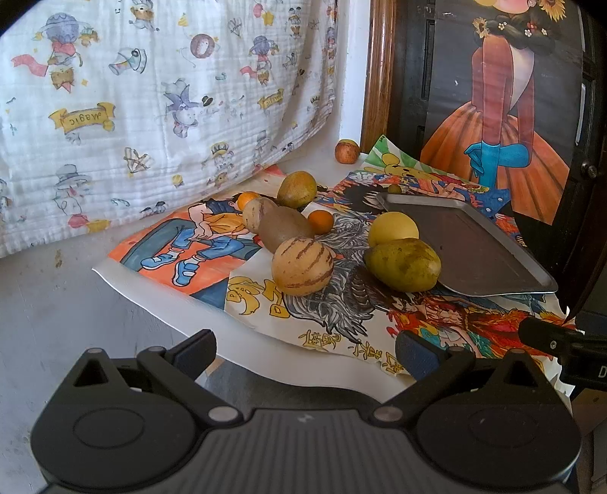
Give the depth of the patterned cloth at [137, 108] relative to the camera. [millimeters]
226mm

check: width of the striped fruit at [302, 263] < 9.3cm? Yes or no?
Yes

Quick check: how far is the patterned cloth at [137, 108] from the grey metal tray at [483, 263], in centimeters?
45.7cm

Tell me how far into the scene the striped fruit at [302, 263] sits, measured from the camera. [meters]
0.224m

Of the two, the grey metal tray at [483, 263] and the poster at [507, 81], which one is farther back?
The poster

